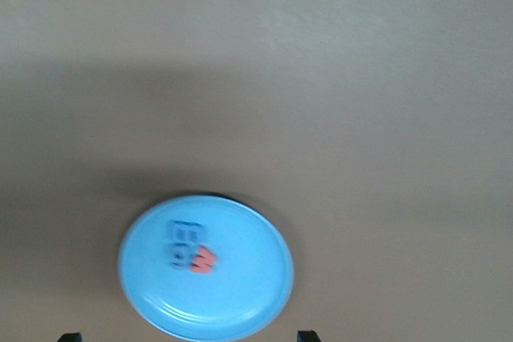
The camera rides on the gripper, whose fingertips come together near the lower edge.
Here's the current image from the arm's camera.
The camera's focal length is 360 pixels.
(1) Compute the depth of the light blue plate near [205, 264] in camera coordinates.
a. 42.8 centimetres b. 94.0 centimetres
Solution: a. 42.8 centimetres
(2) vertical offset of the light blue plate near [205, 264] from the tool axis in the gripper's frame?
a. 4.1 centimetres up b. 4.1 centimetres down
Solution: b. 4.1 centimetres down
